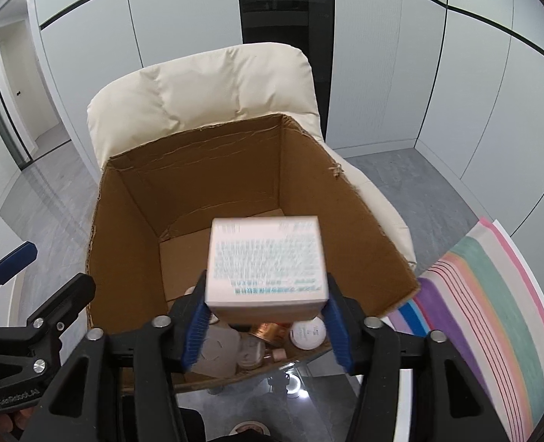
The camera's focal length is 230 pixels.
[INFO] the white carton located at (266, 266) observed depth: 9.9 cm
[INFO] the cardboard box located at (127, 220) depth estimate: 30.0 cm
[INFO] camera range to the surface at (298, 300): 9.1 cm
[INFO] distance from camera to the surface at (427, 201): 106.4 cm
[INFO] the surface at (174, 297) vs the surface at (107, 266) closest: the surface at (107, 266)
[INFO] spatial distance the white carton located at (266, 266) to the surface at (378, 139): 140.0 cm
